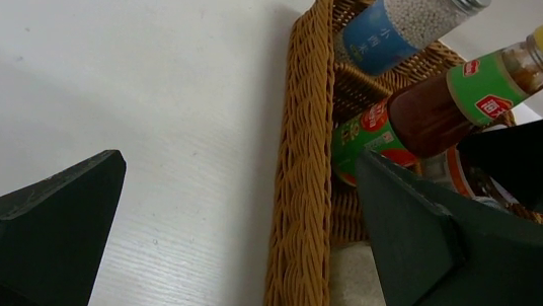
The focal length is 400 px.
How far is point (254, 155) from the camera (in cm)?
31.6
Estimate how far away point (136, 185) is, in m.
0.253
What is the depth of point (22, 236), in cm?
8.7
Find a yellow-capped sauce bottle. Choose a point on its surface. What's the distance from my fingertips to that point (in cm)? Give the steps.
Where the fingertips would meet: pixel (237, 159), depth: about 14.9 cm
Yellow-capped sauce bottle: pixel (427, 117), depth: about 25.6 cm
Forward = object depth - fingertip depth = 25.6 - 14.9 = 10.7 cm
Right of the fingertips: about 12.0 cm
Down from the fingertips: about -1.5 cm
Total distance = sqrt(forward^2 + right^2 + down^2) = sqrt(10.7^2 + 12.0^2 + (-1.5)^2) = 16.1 cm
